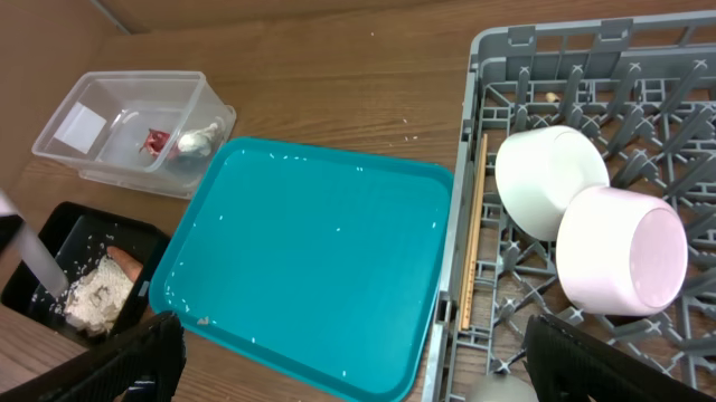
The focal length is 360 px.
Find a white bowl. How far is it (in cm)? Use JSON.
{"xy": [550, 165], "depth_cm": 32.4}
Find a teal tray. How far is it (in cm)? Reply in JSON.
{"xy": [297, 275], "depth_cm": 48.9}
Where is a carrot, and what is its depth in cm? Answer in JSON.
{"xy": [130, 266], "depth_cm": 57.6}
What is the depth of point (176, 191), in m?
0.613
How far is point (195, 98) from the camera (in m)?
0.558
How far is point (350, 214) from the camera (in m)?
0.502
